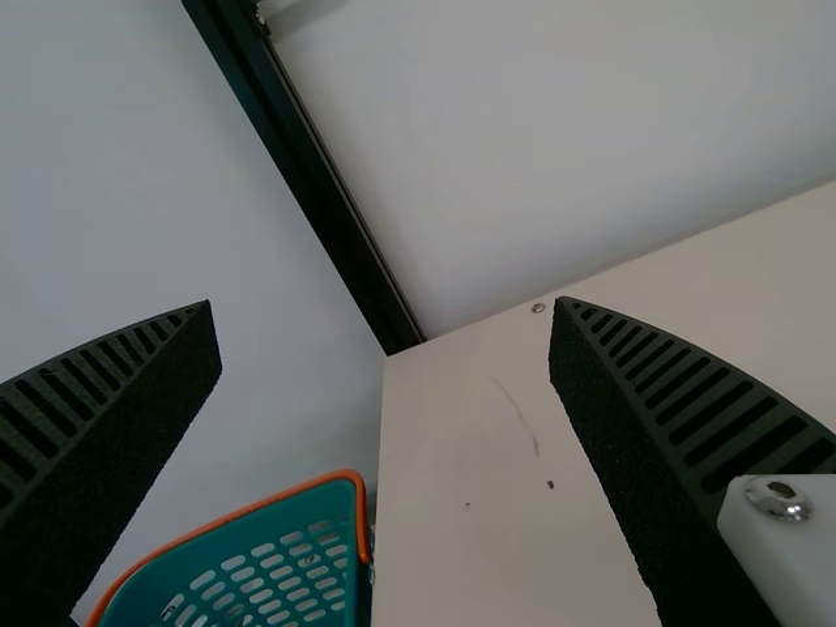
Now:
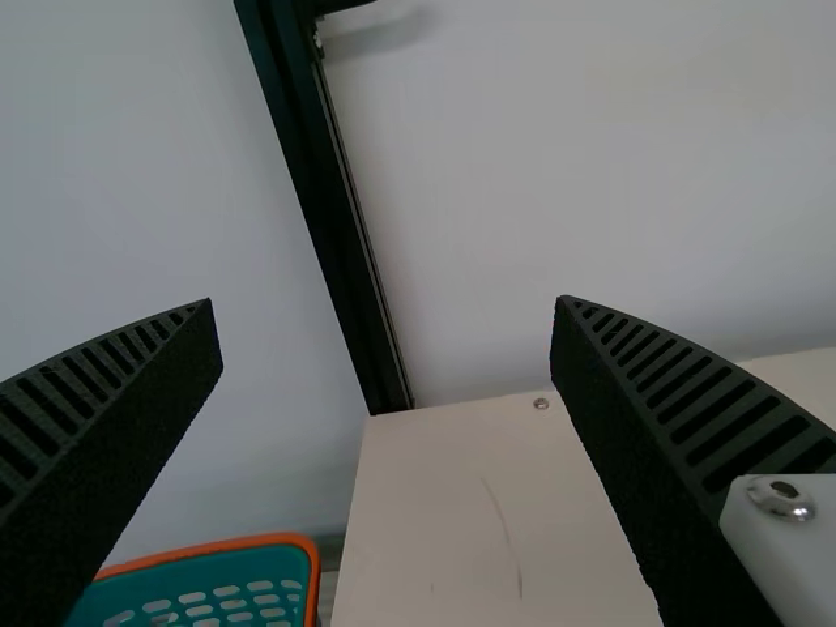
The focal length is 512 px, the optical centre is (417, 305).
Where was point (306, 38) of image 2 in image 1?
[250, 18]
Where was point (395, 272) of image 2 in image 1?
[381, 220]
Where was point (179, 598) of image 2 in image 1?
[252, 552]
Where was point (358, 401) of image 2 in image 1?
[374, 347]
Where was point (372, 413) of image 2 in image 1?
[388, 354]
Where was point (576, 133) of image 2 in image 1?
[513, 51]
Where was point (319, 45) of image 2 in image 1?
[262, 21]
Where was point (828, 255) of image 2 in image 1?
[781, 112]
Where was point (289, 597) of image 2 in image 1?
[348, 532]
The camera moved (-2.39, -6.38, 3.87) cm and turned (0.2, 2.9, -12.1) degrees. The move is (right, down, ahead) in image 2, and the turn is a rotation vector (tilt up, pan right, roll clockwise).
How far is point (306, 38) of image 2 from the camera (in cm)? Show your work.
In image 1: (250, 18)
Lens distortion: small
With the camera's turn undone = (250, 18) rotated by (-0.2, -2.9, 12.1) degrees = (286, -16)
Parallax in y = -16 - 38 = -54 px
Pixels from centre = -16 - 305 = -321 px
Depth = (focal length * move down - pixels from centre * move ahead) / parallax = (512 * (-6.38) - (-321) * 3.87) / (-54) = (-3266.56 - (-1242.27)) / (-54) = -2024.29 / (-54) = 37.5 cm
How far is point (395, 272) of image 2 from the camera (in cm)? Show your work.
In image 1: (381, 220)
Lens distortion: small
With the camera's turn undone = (381, 220) rotated by (-0.2, -2.9, 12.1) degrees = (374, 213)
Parallax in y = 213 - 272 = -59 px
Pixels from centre = 213 - 305 = -92 px
Depth = (focal length * move down - pixels from centre * move ahead) / parallax = (512 * (-6.38) - (-92) * 3.87) / (-59) = (-3266.56 - (-356.04)) / (-59) = -2910.52 / (-59) = 49.3 cm
